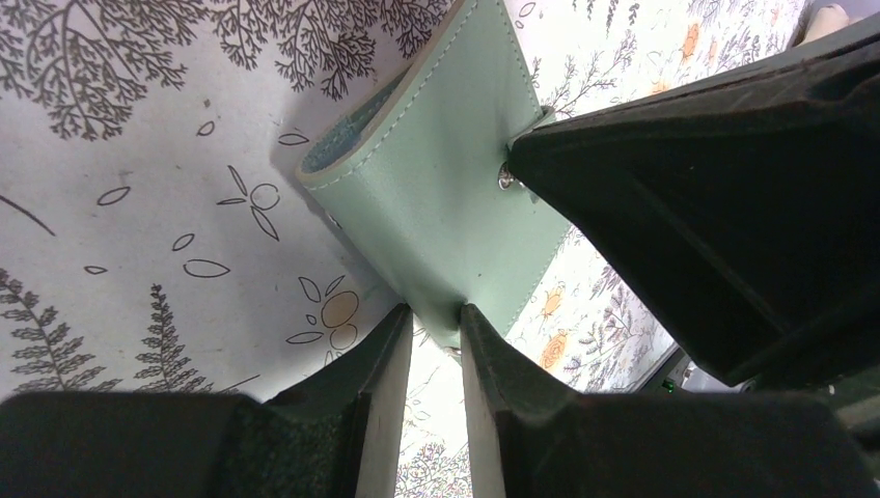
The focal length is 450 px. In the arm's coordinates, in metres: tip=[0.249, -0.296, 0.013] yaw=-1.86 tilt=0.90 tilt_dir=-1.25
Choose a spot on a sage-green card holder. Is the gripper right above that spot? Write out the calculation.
Sage-green card holder: pixel (457, 238)
Where the gripper would land: (435, 309)
Offset right in the image ≈ 0.001 m
Offset up in the image ≈ 0.027 m
Image right, in the arm's axes = (cos(yaw), sin(yaw)) = (cos(-1.86), sin(-1.86)) = (-0.285, -0.958)
Image up, in the arm's axes = (-sin(yaw), cos(yaw)) = (0.958, -0.285)
Move = offset right × image right + offset up × image up = 0.001 × (-0.285, -0.958) + 0.027 × (0.958, -0.285) = (0.026, -0.009) m
Target = tip + move = (0.249, -0.296) + (0.026, -0.009) = (0.275, -0.305) m
Distance to move = √(0.026² + (-0.009)²) = 0.028 m
Lined up (within 0.02 m)? 0.028 ≥ 0.02, so no
